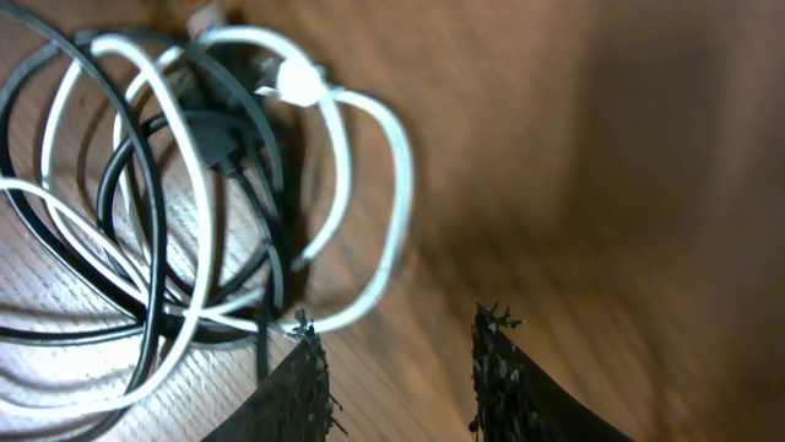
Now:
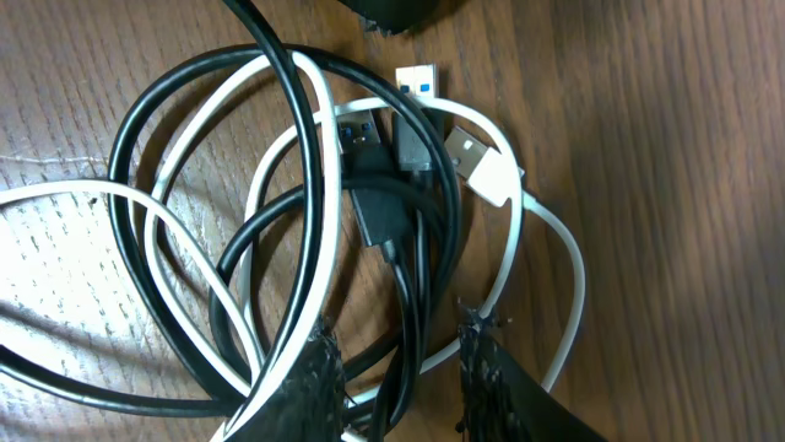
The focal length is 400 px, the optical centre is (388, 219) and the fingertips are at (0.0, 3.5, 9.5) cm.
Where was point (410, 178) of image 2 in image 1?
[225, 107]
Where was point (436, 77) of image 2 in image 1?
[220, 13]
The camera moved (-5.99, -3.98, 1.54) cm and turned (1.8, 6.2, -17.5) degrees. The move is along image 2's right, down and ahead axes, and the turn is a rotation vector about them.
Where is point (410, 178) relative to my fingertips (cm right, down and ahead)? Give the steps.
In image 1: (225, 107)
Lens distortion: small
Corrected for the turn = (225, 107) rotated by (-1.8, -6.2, 17.5) degrees = (217, 63)
Disparity in x = 217 - 410 = -193 px
Pixels from centre = 217 - 388 = -171 px
Depth = (focal length * move right - pixels from centre * move ahead) / disparity = (400 * (-5.99) - (-171) * 1.54) / (-193) = (-2396 - (-263.34)) / (-193) = -2132.66 / (-193) = 11.1 cm
Right of the camera = (x - centre x) * depth / focal length = (410 - 388) * 11.1 / 400 = 0.6 cm
Down from the camera = (y - centre y) * depth / focal length = (178 - 219) * 11.1 / 400 = -1.1 cm
Offset = (right, down, depth) - fingertips = (0.6, -1.1, 11.1) - (0.0, 3.5, 9.5) = (0.6, -4.6, 1.6) cm
Between the fingers? no
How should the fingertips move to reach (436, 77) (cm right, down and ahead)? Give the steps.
In image 1: (220, 13)
Lens distortion: small
Corrected for the turn = (220, 13) rotated by (-1.8, -6.2, 17.5) degrees = (242, -28)
Disparity in x = 242 - 436 = -194 px
Pixels from centre = 242 - 388 = -146 px
Depth = (focal length * move right - pixels from centre * move ahead) / disparity = (400 * (-5.99) - (-146) * 1.54) / (-194) = (-2396 - (-224.84)) / (-194) = -2171.16 / (-194) = 11.2 cm
Right of the camera = (x - centre x) * depth / focal length = (436 - 388) * 11.2 / 400 = 1.3 cm
Down from the camera = (y - centre y) * depth / focal length = (77 - 219) * 11.2 / 400 = -4.0 cm
Offset = (right, down, depth) - fingertips = (1.3, -4.0, 11.2) - (0.0, 3.5, 9.5) = (1.3, -7.5, 1.7) cm
Between the fingers? no
